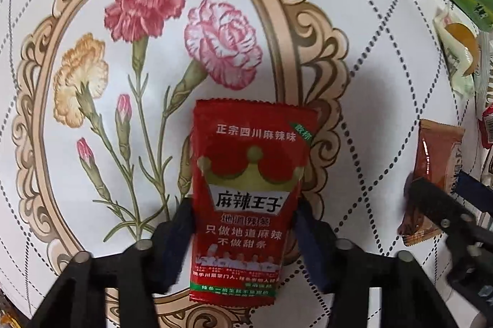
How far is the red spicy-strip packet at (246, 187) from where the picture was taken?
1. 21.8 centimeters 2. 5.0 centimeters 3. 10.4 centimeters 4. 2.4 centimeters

3. 10.4 centimeters

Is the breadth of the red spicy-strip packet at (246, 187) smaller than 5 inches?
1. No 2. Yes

2. Yes

